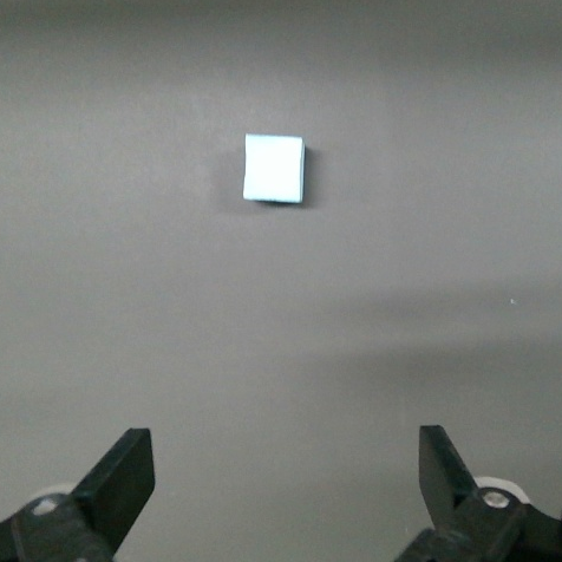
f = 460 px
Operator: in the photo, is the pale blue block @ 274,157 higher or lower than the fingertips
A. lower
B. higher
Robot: B
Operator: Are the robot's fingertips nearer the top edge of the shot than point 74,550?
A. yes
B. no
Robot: A
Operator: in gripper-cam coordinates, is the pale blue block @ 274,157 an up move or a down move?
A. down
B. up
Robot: B
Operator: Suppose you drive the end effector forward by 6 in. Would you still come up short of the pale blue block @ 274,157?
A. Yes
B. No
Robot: A
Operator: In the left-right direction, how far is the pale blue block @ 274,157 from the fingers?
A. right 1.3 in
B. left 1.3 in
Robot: B
